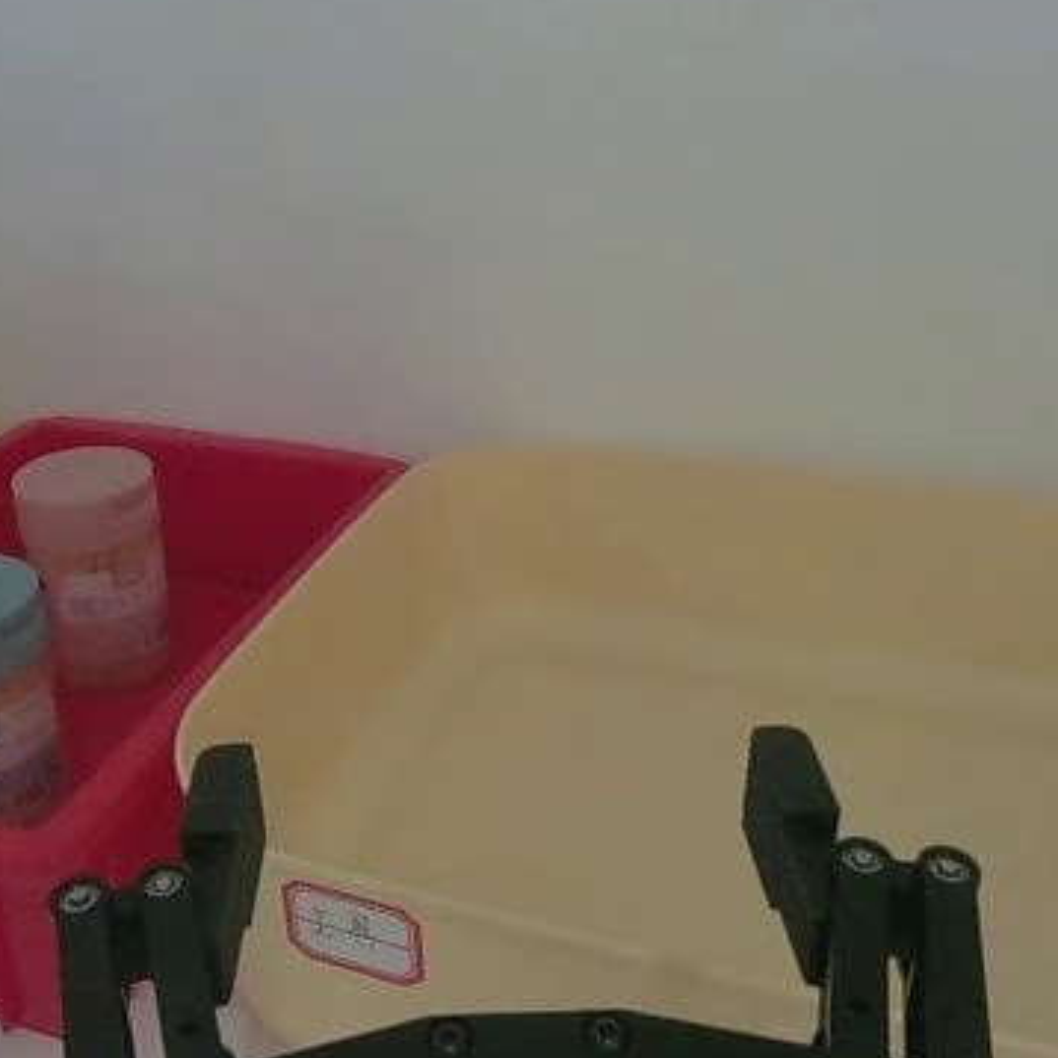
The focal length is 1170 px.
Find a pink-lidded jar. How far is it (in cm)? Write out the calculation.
Location: (87, 500)
Edge pixels: (77, 451), (116, 684)
Apparent size = √((116 − 77)² + (684 − 451)²) = 236 px
True size ≈ 8.7 cm
Distance = focal length × true size / apparent size = 1170 × 8.7 / 236 = 43.1 cm
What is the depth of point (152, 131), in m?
0.450
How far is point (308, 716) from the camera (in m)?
0.358
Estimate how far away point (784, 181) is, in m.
0.398
